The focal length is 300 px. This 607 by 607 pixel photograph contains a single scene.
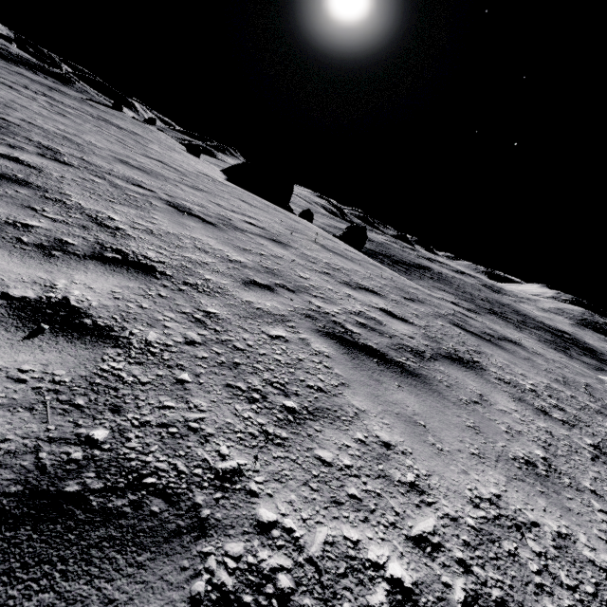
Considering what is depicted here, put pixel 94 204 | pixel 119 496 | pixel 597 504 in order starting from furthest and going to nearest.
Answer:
pixel 94 204, pixel 597 504, pixel 119 496

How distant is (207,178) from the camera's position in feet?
42.9

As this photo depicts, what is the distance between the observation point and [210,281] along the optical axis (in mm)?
3031

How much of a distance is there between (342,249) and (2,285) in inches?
342

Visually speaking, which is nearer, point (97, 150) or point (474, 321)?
point (474, 321)

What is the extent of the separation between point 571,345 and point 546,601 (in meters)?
66.2

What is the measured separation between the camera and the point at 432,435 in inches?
83.5

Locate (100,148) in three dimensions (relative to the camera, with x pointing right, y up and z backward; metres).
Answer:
(-5.65, 4.30, -8.42)

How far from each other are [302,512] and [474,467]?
53.9 inches

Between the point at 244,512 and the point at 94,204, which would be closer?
the point at 244,512

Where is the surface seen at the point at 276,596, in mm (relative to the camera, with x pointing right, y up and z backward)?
(-85, -924, -958)

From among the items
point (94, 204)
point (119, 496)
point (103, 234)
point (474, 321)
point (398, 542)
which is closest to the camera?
point (119, 496)

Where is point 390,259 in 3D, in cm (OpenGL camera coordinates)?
(1814, 922, -6344)

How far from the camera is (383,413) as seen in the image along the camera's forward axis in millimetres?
2135

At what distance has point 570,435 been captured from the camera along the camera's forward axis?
3162mm

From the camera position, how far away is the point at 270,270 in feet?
13.8

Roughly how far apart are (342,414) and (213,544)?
3.52 ft

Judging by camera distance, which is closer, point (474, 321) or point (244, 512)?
point (244, 512)

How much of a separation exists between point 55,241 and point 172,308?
1.22 m

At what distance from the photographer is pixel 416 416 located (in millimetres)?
2264

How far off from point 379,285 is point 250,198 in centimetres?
838

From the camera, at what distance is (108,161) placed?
23.2 ft

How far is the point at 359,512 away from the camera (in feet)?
4.42
